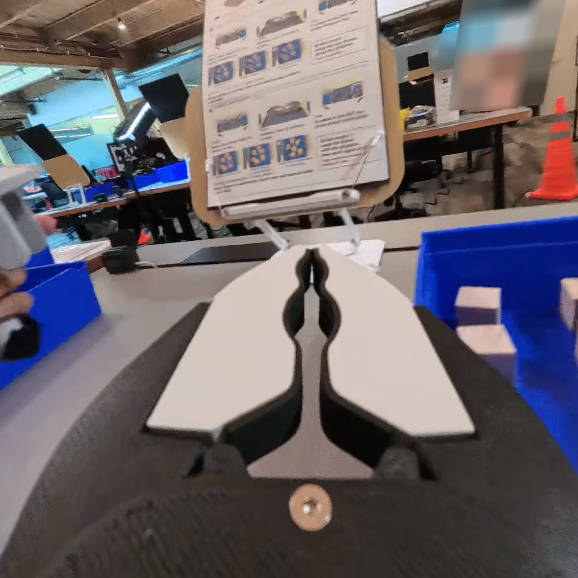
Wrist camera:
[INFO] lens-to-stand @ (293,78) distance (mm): 485
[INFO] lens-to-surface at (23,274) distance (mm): 285
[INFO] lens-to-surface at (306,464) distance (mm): 280
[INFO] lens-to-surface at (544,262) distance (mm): 336
